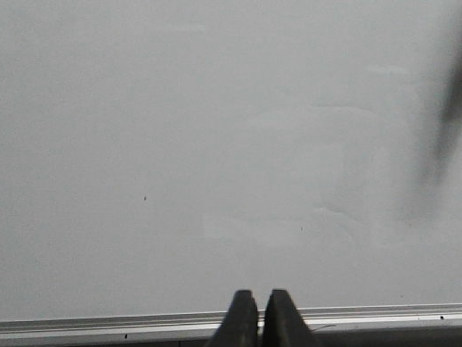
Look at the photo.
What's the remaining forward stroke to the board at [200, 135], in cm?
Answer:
17.0
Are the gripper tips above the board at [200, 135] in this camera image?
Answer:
no
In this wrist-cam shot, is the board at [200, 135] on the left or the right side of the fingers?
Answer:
left
